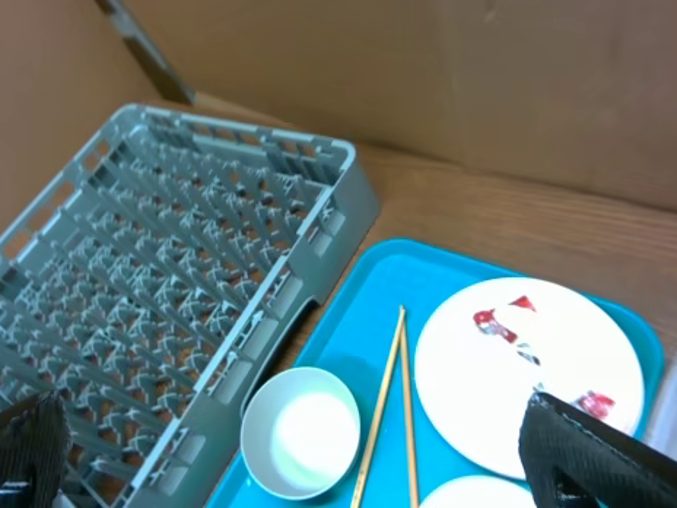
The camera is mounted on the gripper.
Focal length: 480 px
What's the approach distance from the fingertips to the small cup near (301, 425), in meters? -> about 0.292 m
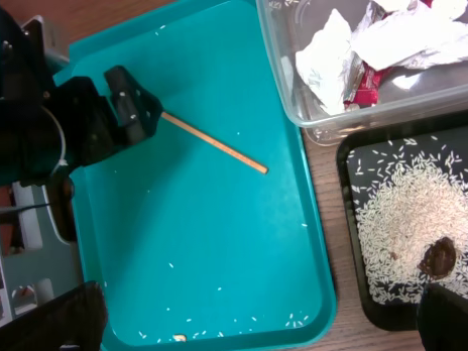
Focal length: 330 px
What's the approach distance from the fingertips to the teal tray near (177, 207), in meters? -> about 0.275 m
